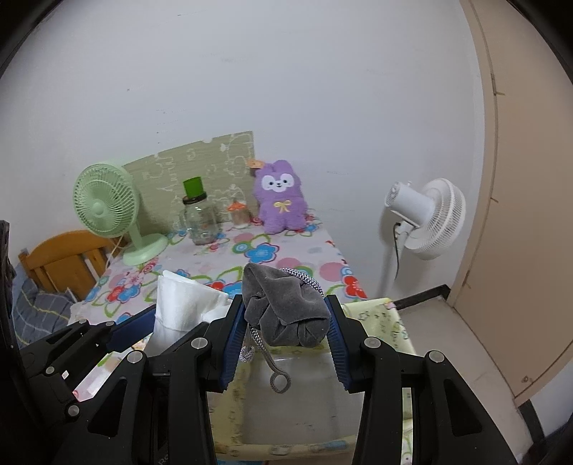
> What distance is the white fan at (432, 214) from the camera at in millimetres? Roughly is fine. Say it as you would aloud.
five hundred seventy-five millimetres
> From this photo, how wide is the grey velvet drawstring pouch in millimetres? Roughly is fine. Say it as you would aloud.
forty-one millimetres
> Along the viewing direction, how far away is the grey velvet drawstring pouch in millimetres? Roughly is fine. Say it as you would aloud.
ninety-five millimetres
